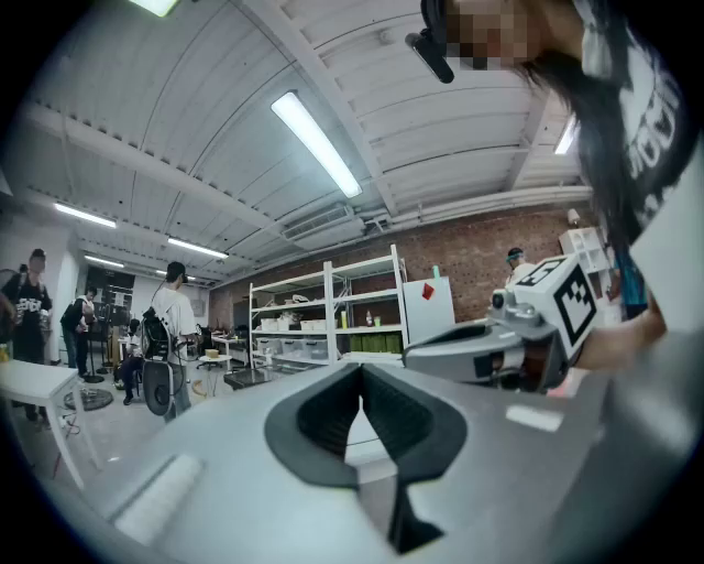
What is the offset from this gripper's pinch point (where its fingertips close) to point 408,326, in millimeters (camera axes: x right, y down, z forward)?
(609, 466, 1713)

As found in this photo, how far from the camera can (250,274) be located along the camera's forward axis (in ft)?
14.15

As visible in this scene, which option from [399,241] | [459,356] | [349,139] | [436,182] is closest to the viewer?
[459,356]

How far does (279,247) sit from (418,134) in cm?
350.9

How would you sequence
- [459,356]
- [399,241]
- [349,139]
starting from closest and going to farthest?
1. [459,356]
2. [349,139]
3. [399,241]

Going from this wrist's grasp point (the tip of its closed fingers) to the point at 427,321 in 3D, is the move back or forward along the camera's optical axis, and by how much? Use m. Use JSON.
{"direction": "forward", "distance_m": 1.631}

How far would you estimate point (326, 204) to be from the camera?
2454mm

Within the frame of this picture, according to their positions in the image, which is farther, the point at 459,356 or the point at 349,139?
the point at 349,139

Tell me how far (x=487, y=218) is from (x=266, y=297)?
4.78 metres

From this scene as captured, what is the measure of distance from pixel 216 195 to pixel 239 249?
2.08 meters

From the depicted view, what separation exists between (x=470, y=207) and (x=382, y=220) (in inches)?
53.28

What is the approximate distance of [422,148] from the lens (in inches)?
61.34

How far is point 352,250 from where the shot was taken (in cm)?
302.1

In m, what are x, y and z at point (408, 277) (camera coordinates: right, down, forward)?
(0.835, -0.070, 2.510)

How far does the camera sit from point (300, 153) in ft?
5.03

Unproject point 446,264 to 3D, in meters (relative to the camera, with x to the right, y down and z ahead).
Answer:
(1.365, -0.249, 2.301)

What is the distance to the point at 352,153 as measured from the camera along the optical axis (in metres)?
1.64

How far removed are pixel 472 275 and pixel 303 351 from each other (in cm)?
273.1

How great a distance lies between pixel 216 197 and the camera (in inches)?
67.00

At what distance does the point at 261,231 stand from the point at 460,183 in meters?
3.31

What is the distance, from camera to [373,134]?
4.619ft

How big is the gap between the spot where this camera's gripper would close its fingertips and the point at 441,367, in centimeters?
7.2

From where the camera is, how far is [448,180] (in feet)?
6.57

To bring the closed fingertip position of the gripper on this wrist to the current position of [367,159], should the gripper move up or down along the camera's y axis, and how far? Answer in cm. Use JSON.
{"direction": "up", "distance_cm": 134.1}

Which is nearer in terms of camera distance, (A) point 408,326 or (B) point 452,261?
(A) point 408,326

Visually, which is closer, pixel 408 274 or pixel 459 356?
pixel 459 356

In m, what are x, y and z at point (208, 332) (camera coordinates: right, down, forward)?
(-4.064, 1.405, 3.616)
